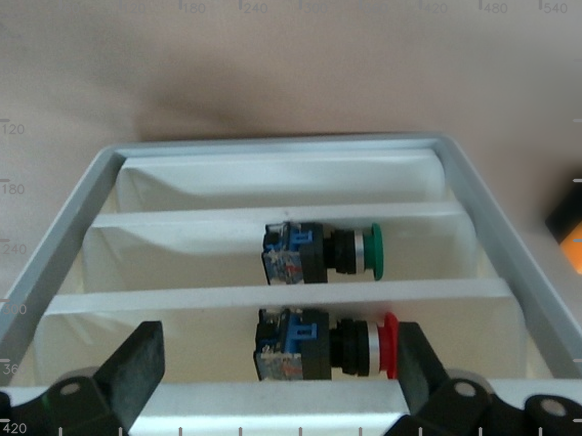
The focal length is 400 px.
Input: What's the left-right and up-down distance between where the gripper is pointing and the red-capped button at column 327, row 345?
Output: 22 mm right, 20 mm down.
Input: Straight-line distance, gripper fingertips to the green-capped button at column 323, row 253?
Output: 94 mm.
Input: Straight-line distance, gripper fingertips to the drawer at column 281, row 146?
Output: 184 mm.
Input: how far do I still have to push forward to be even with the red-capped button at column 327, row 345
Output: 42 mm.
